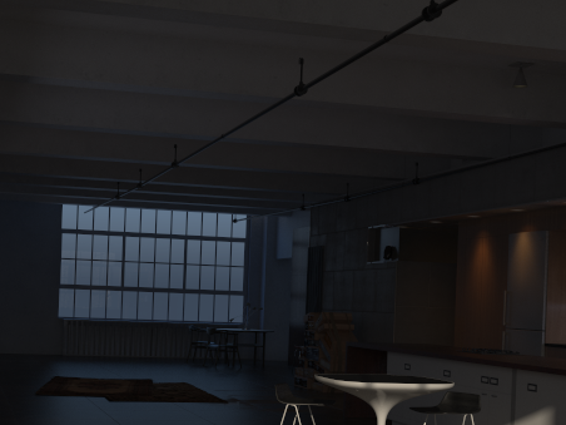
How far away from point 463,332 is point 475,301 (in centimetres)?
55

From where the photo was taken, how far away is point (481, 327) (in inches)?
605

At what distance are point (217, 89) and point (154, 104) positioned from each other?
2.91m

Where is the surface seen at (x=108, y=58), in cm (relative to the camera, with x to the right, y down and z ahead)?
(-168, -147, 1073)

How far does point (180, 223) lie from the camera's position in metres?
27.2

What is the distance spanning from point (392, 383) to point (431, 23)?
2.98m

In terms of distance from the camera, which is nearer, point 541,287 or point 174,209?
point 541,287

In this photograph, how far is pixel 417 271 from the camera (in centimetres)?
1727

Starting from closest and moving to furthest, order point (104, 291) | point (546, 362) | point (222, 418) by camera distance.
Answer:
point (546, 362) < point (222, 418) < point (104, 291)

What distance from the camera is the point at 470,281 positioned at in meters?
15.8

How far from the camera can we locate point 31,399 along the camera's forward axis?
14.7m

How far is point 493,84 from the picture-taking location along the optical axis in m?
11.9

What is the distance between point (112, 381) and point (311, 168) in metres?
4.76

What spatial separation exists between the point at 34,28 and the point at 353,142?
518cm

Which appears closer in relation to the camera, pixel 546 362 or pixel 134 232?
pixel 546 362

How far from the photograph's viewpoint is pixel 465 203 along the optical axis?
1504 centimetres

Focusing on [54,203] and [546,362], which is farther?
[54,203]

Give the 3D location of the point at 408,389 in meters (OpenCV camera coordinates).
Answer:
(0.79, 1.11, 6.93)

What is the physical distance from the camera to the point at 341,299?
19476mm

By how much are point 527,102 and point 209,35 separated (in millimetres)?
3539

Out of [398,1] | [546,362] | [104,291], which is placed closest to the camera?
[398,1]

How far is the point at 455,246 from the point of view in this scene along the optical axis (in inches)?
696

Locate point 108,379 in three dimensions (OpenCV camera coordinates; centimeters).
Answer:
(-297, 283, 1863)
